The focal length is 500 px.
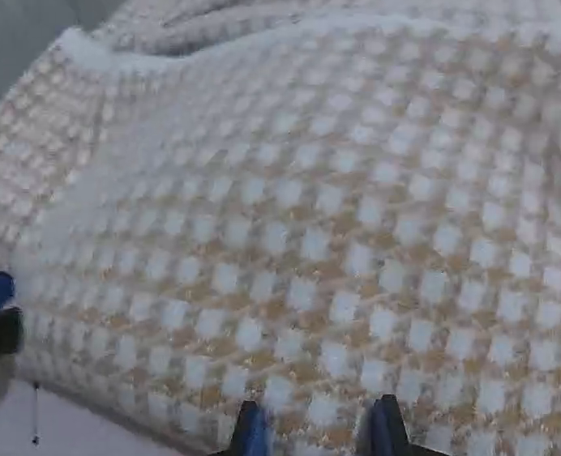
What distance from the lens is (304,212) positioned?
5.48 inches

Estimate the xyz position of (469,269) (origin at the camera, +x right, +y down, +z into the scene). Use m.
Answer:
(0.048, 0.010, 0.120)

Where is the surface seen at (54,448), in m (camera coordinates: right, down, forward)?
(-0.082, 0.074, 0.152)

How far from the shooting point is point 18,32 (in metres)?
1.292

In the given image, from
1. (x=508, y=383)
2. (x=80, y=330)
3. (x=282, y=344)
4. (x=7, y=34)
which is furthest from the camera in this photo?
(x=7, y=34)

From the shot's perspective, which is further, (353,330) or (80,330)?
(80,330)

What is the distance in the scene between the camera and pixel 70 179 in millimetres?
236

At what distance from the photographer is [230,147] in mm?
165

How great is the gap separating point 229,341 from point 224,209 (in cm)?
4.1

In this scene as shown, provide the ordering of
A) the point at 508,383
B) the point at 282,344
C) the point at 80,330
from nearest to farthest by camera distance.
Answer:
the point at 508,383, the point at 282,344, the point at 80,330

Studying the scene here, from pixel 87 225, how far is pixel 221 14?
13.4 cm

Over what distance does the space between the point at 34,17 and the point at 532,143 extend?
1595mm

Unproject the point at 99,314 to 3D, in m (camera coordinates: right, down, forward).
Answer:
(-0.061, 0.027, 0.158)

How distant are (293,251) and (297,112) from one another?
5.2 centimetres

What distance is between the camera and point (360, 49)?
6.86 inches

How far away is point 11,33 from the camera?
127.0 centimetres

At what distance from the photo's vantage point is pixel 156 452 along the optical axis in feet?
0.460

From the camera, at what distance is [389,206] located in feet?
0.438

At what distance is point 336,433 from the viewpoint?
4.37 inches

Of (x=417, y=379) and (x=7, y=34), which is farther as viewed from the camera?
(x=7, y=34)

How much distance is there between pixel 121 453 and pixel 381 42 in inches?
6.54

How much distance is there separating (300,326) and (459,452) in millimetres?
51
